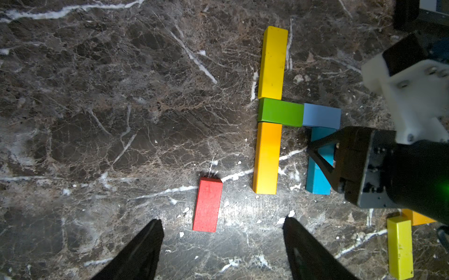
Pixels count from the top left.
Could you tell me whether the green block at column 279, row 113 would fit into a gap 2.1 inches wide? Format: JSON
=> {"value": true}
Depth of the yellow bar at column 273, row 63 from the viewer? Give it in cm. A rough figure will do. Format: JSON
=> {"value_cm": 21}
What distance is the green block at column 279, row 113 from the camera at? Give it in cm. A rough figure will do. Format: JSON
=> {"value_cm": 21}
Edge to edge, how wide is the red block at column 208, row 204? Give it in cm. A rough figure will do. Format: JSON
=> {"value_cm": 3}
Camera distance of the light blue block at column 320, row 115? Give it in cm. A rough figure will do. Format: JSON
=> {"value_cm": 22}
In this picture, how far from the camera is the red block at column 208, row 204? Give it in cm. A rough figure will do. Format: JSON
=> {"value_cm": 20}
